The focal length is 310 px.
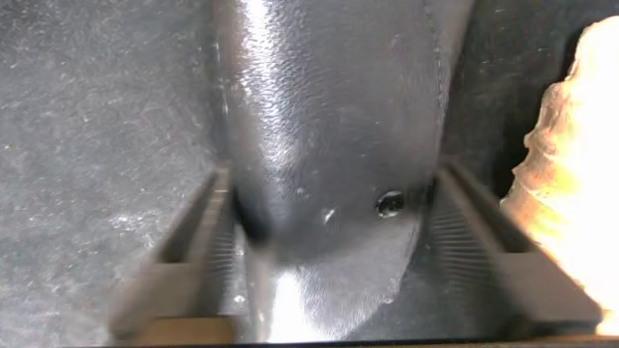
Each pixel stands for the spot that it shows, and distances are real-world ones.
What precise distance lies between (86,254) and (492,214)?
0.178m

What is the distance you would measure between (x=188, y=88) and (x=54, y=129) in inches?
2.16

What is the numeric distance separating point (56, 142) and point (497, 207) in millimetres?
168

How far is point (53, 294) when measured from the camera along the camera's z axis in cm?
16.3

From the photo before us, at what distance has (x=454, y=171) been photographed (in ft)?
0.449

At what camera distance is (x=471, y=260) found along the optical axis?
10.7 cm

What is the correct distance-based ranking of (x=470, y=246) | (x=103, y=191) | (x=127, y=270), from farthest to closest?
(x=127, y=270) → (x=103, y=191) → (x=470, y=246)

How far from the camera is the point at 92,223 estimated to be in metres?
0.138

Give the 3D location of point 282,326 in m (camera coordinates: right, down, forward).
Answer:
(-0.010, 0.078, 0.158)

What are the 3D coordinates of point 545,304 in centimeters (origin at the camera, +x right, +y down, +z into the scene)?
(6.6, 3.6, 8.4)

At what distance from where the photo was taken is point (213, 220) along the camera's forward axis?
0.116 meters

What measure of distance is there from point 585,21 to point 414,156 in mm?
64

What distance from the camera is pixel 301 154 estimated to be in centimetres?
10.5

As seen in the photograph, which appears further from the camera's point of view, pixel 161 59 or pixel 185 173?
pixel 185 173

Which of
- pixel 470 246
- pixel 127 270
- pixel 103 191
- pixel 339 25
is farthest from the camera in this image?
pixel 127 270

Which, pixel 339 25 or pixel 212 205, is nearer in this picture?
pixel 339 25

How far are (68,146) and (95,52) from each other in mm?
41

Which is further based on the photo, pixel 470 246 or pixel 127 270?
pixel 127 270

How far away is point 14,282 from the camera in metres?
0.158

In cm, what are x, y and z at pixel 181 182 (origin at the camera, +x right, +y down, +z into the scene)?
(-4.9, 0.4, 12.7)

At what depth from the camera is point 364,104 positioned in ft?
0.329

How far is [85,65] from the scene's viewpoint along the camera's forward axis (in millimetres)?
103
